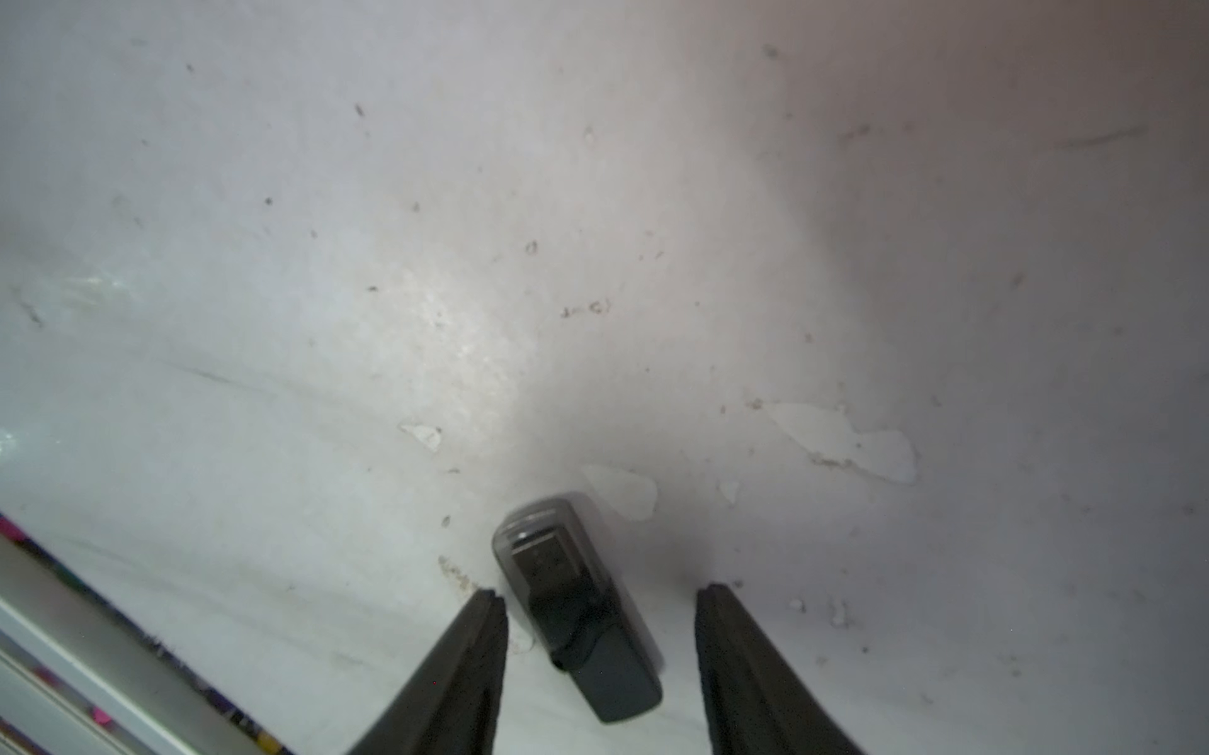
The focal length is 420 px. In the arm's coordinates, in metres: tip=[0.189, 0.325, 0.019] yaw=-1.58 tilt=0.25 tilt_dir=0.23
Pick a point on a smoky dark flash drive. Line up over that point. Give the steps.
Smoky dark flash drive: pixel (564, 588)
Where the gripper would land: (600, 611)
Error right in the image ≈ -0.007 m
Error up in the image ≈ 0.006 m
Image right, in the arm's axes = (cos(yaw), sin(yaw)) = (cos(-1.58), sin(-1.58)) = (-0.009, -1.000)
Image up, in the arm's axes = (-sin(yaw), cos(yaw)) = (1.000, -0.009)
Move = error right × image right + error up × image up = -0.007 × (-0.009, -1.000) + 0.006 × (1.000, -0.009) = (0.006, 0.007) m
Goal = tip + move = (0.189, 0.325) + (0.006, 0.007) = (0.195, 0.332) m
Length of the move = √(0.006² + 0.007²) = 0.009 m
Lined up before the move (within 0.02 m)? 0.009 < 0.02, so yes
